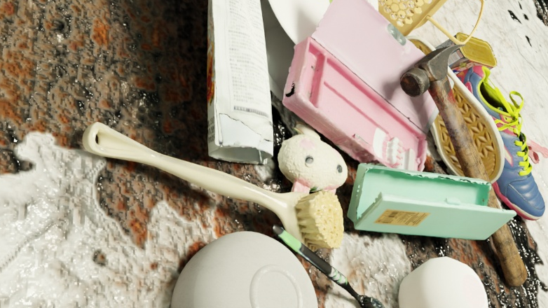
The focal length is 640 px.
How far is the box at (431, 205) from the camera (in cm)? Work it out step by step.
Edges: (351, 192), (516, 214)
Actual size across the line of sight ≈ 18.8 cm
Size in pixels = √((516 - 351)² + (214 - 192)²) = 166 px
Distance from the camera = focal length · actual size / size in pixels = 640 · 18.8 / 166 = 72.5 cm
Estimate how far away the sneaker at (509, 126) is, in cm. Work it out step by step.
Edges: (482, 65), (534, 220)
Actual size across the line of sight ≈ 24.0 cm
Size in pixels = √((534 - 482)² + (220 - 65)²) = 163 px
Distance from the camera = focal length · actual size / size in pixels = 640 · 24.0 / 163 = 94.2 cm
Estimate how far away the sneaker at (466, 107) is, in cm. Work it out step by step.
Edges: (412, 38), (463, 175)
Actual size across the line of sight ≈ 20.6 cm
Size in pixels = √((463 - 412)² + (175 - 38)²) = 146 px
Distance from the camera = focal length · actual size / size in pixels = 640 · 20.6 / 146 = 90.3 cm
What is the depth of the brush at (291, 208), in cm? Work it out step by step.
Edges: (84, 149), (343, 225)
Actual size across the line of sight ≈ 25.1 cm
Size in pixels = √((343 - 84)² + (225 - 149)²) = 270 px
Distance from the camera = focal length · actual size / size in pixels = 640 · 25.1 / 270 = 59.5 cm
